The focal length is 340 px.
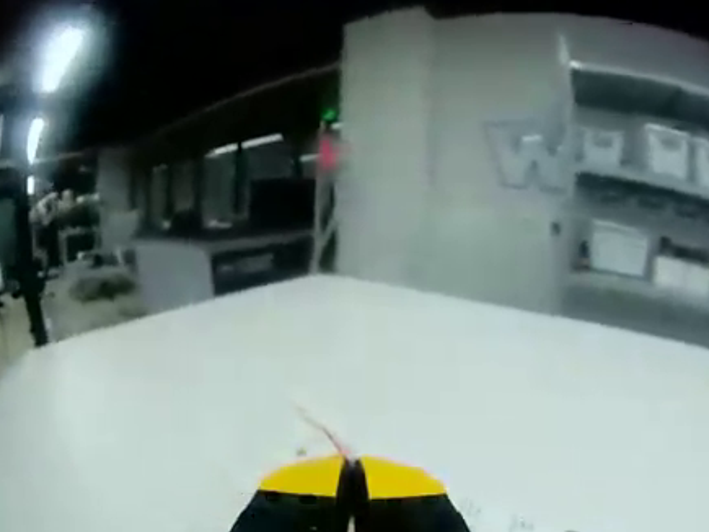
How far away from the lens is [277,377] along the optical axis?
412 millimetres

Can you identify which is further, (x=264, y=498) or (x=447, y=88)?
(x=447, y=88)

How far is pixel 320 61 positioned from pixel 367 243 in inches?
85.38

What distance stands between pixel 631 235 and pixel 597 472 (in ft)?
8.432

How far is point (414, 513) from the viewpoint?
2.72 inches

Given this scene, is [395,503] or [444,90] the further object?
[444,90]

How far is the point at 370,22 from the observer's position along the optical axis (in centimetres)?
290.6

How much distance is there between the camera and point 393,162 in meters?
3.140

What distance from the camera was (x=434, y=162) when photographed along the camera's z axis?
302.4 cm

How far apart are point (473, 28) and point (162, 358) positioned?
140.75 inches

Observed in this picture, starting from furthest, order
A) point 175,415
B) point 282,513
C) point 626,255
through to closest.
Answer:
point 626,255 > point 175,415 > point 282,513

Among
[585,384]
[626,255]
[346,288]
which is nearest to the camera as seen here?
[585,384]

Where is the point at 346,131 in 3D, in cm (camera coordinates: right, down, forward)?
(-7.1, -134.8, 324.5)

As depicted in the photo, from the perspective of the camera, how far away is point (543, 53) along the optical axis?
7.871ft

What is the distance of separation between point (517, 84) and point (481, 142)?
0.715m

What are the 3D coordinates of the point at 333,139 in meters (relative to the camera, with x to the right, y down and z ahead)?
(-0.201, -1.270, 3.272)

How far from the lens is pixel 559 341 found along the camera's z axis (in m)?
0.550

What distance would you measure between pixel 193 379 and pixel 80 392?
0.160 meters

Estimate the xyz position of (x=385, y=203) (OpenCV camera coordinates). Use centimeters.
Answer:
(29.8, -60.1, 323.7)

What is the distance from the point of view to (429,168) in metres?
3.038

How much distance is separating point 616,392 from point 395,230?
2941 mm

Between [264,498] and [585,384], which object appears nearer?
[264,498]

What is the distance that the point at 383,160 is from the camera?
124.92 inches
